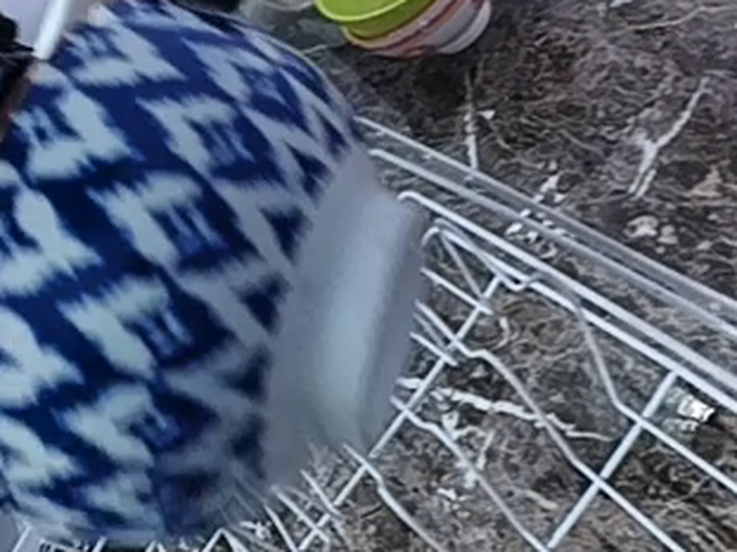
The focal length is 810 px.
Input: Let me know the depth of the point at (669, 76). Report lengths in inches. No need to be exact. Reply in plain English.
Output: The distance between the lens and the point at (669, 76) is 15 inches.
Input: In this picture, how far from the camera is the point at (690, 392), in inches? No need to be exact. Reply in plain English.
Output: Seen from the camera, the point at (690, 392) lies at a depth of 12 inches.
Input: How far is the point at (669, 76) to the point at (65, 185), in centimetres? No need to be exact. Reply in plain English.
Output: Taking depth into account, the point at (669, 76) and the point at (65, 185) are 35 centimetres apart.
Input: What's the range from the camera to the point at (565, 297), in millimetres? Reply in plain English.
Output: The point at (565, 297) sits 368 millimetres from the camera.
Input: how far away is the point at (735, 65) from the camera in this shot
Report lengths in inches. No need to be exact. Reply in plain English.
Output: Measured from the camera, the point at (735, 65) is 14 inches away.
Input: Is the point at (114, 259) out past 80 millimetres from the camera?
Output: yep
